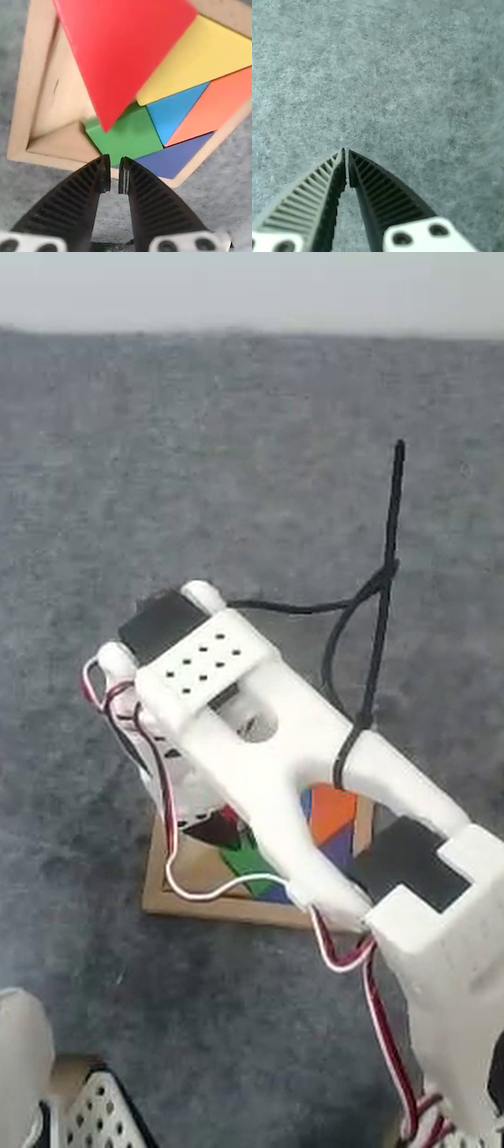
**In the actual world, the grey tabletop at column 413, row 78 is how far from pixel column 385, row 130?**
Close to 4.2 centimetres.

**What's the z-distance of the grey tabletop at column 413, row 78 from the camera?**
Roughly 16.9 centimetres.

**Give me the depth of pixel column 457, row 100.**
Pixel column 457, row 100 sits about 16.5 centimetres away.

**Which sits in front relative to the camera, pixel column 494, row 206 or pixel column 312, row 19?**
The closer one is pixel column 494, row 206.

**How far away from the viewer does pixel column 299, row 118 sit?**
Close to 16.5 centimetres.

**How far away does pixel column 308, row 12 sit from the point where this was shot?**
About 18.2 centimetres from the camera.

